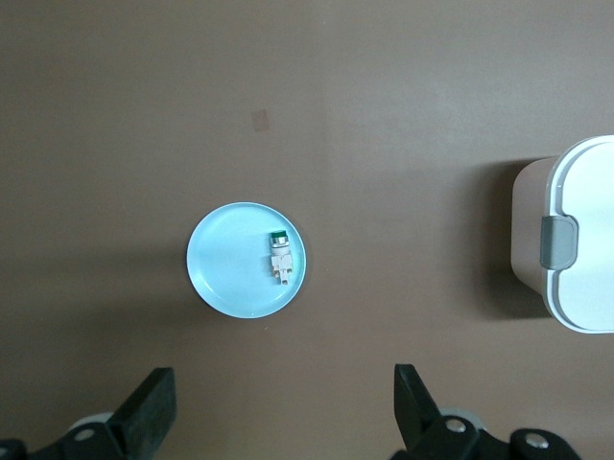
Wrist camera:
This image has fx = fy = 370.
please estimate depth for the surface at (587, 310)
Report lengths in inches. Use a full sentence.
Measured from the camera, the surface at (587, 310) is 17.4 inches away.
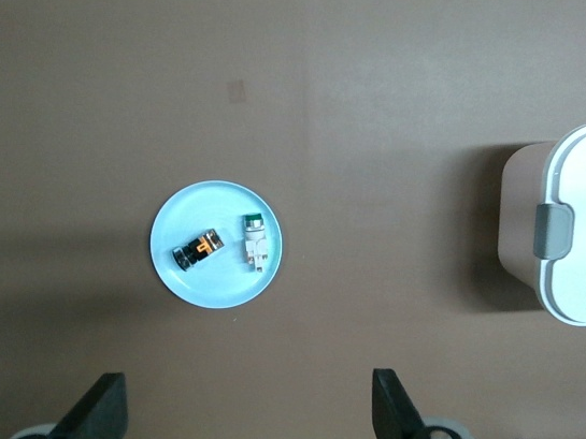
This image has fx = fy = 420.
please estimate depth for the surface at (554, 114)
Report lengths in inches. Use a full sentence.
Measured from the camera, the surface at (554, 114) is 23.9 inches away.
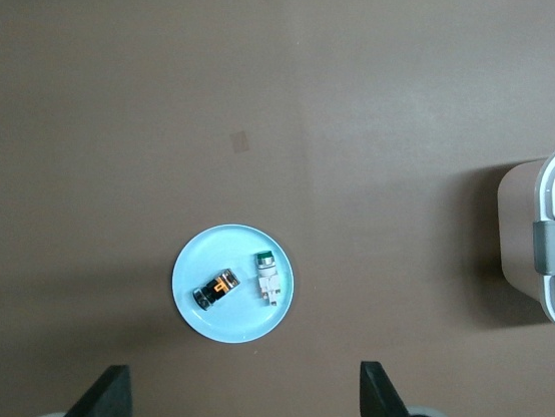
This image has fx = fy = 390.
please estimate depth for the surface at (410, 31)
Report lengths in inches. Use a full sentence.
Measured from the camera, the surface at (410, 31) is 22.9 inches away.
